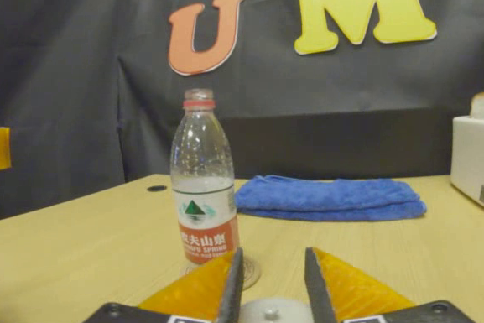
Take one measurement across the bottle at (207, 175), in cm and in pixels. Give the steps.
Real span ≈ 6.3 cm
Opposite edges: (171, 179), (233, 173)
Apparent span = √((233 - 171)² + (179 - 173)²) = 62 px
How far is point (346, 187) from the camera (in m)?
0.497
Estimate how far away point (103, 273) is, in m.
0.238
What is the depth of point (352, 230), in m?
0.368
